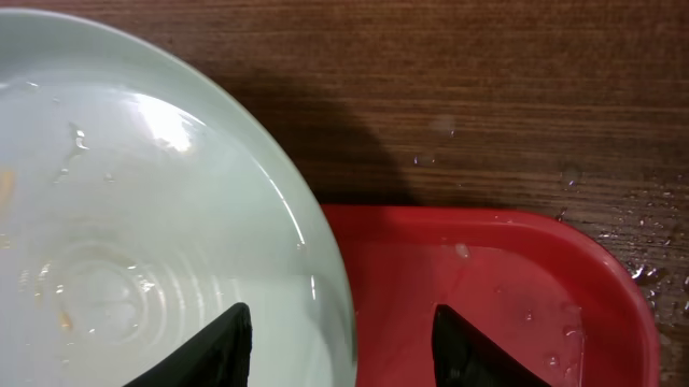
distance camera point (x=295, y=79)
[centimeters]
about 13.5 centimeters

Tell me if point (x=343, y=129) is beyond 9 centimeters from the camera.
yes

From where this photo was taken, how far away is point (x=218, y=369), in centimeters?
about 7.1 centimeters

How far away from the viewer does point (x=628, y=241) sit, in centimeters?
about 12.8 centimeters

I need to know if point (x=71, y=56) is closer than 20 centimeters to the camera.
yes

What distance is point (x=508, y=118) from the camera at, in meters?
about 0.129 meters

